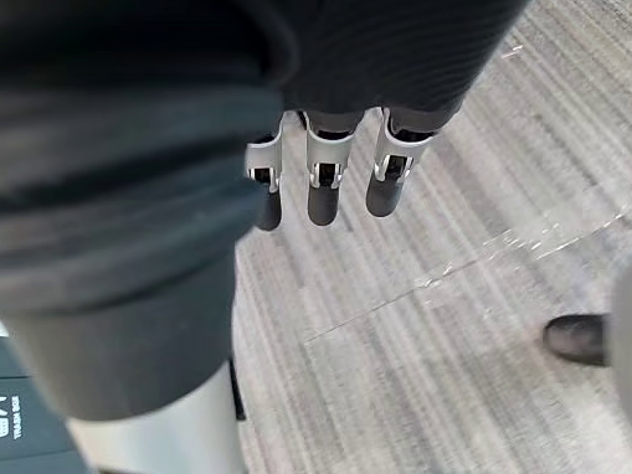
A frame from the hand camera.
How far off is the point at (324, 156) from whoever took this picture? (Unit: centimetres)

Its depth is about 14.5 cm.

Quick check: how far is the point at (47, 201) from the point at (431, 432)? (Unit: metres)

It's about 0.583 m.

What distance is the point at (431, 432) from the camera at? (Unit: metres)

Roughly 0.521 m from the viewpoint.

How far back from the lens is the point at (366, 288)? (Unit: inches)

Roughly 23.9 in.

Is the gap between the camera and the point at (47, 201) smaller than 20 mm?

no

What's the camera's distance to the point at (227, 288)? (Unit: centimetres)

Maybe 6.4 cm.

